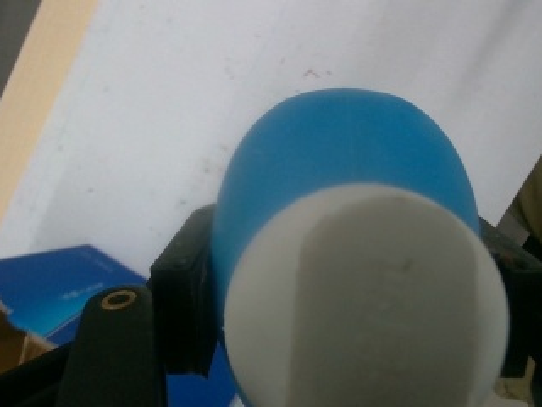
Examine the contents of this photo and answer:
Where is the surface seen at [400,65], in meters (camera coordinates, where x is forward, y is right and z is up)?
(0.362, 0.132, 0.140)

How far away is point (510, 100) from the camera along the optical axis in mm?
342

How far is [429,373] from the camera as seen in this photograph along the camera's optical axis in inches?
2.28

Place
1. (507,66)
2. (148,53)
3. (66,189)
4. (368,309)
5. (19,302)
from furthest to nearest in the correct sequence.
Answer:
(66,189) → (148,53) → (507,66) → (19,302) → (368,309)

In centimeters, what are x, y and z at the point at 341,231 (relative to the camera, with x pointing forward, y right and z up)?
(6.0, 1.2, -0.5)

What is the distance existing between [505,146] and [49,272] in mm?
456

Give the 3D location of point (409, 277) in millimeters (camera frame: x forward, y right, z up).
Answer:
(59, 23, -12)

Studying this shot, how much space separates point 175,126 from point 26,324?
0.234 metres

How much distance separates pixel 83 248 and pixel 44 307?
0.133 metres

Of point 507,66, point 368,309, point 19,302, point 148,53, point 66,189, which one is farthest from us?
point 66,189

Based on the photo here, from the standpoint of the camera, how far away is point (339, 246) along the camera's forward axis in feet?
0.195

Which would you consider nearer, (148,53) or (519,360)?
(519,360)

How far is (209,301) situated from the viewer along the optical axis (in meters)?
0.082

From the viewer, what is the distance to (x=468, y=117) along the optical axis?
35.1 centimetres

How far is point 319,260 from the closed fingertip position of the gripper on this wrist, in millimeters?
53

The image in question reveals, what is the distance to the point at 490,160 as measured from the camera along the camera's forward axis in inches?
13.74

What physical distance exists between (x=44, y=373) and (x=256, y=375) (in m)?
0.041

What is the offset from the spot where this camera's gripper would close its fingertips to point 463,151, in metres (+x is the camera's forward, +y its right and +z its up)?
(0.243, 0.175, 0.058)

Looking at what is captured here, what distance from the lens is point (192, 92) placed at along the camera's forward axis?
0.410 metres

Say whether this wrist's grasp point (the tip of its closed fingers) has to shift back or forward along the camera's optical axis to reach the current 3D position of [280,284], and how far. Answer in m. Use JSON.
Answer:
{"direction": "back", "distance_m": 0.051}

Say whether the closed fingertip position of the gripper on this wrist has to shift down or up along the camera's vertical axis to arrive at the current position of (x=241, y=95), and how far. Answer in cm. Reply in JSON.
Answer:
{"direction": "up", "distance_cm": 12.3}

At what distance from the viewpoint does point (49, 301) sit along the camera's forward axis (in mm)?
316

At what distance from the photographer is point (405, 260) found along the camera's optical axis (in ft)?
0.193

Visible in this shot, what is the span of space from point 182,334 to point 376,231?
1.77 inches

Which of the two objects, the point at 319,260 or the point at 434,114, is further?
the point at 434,114

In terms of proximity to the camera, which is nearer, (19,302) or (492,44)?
(19,302)

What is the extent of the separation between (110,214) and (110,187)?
0.032 m
